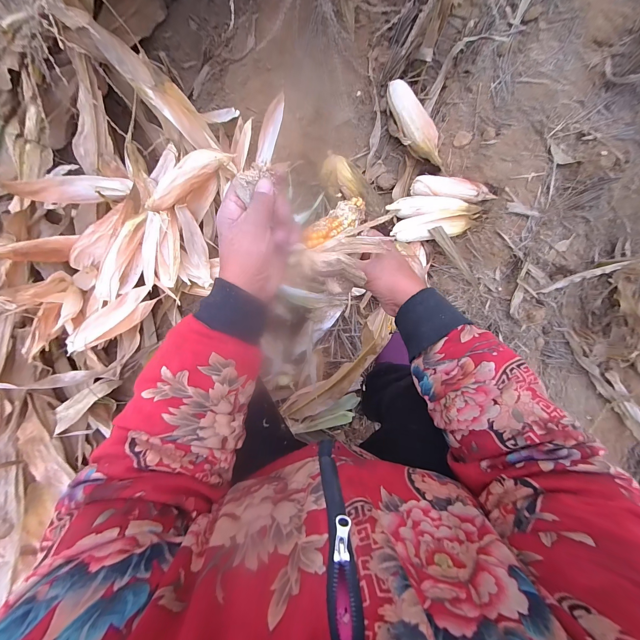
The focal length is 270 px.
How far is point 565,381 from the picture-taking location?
0.729 metres

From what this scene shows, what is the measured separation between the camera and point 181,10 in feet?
2.359

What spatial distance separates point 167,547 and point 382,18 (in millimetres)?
1061

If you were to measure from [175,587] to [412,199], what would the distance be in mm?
785

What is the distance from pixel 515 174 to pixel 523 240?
0.183 metres

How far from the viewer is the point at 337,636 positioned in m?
0.167

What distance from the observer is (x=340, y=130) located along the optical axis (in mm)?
714

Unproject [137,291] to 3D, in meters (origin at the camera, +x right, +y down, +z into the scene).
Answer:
(-0.361, -0.057, 0.531)

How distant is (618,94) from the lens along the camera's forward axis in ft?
2.351

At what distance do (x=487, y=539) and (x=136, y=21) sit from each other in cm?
114.9

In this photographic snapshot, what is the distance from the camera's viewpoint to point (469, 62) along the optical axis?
2.440 ft

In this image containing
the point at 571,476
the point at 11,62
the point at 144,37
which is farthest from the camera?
the point at 144,37

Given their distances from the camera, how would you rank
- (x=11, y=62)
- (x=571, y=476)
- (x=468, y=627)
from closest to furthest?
(x=468, y=627), (x=571, y=476), (x=11, y=62)

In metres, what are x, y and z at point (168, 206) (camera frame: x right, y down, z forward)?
(-0.293, -0.219, 0.519)

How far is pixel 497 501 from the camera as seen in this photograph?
0.226 metres

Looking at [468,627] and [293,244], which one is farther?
[293,244]

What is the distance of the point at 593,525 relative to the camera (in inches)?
6.97

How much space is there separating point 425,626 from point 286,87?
3.101 feet

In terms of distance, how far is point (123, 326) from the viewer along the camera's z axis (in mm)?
548

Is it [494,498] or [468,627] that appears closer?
[468,627]

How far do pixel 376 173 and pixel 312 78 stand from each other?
0.904ft

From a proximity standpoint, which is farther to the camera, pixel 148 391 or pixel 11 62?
pixel 11 62

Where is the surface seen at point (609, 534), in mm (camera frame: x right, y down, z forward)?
(186, 138, 172)
